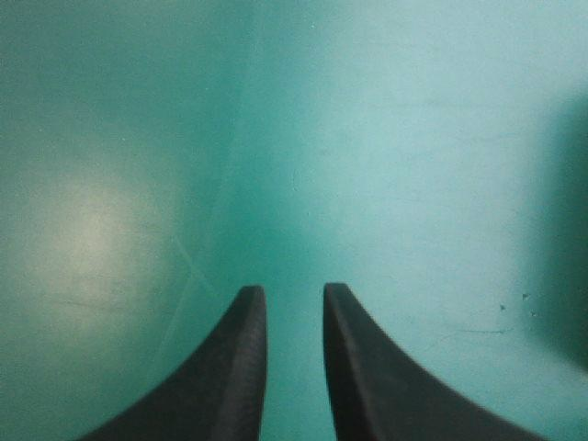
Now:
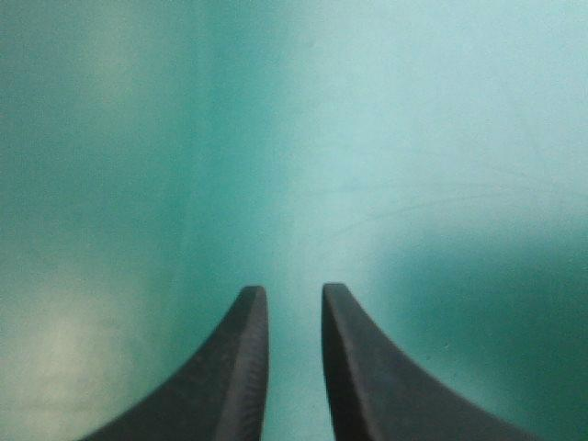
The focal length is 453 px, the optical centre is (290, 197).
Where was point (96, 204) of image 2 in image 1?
[136, 91]
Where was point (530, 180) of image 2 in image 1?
out of view
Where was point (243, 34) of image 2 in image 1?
out of view
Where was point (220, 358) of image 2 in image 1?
on the gripper
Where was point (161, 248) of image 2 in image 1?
[207, 151]
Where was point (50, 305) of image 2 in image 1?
[84, 200]
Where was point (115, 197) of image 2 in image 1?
[158, 86]
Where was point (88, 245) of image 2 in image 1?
[126, 138]
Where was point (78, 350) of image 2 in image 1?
[114, 251]
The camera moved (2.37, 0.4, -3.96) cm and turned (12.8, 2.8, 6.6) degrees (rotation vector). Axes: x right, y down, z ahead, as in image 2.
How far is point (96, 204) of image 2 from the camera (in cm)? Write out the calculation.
In image 1: (136, 91)
Lens distortion: small
Corrected for the turn = (136, 91) rotated by (-12.8, -2.8, -6.6) degrees = (109, 212)
Parallax in x = 109 - 96 = 13 px
Pixels from centre = 109 - 290 = -181 px
Depth = (focal length * move right - pixels from centre * move ahead) / parallax = (453 * 2.37 - (-181) * (-3.96)) / 13 = (1073.61 - 716.76) / 13 = 356.85 / 13 = 27.5 cm
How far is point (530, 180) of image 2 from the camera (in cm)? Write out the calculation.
In image 1: out of view, so can't triangulate
Depth by eye: about 30.6 cm
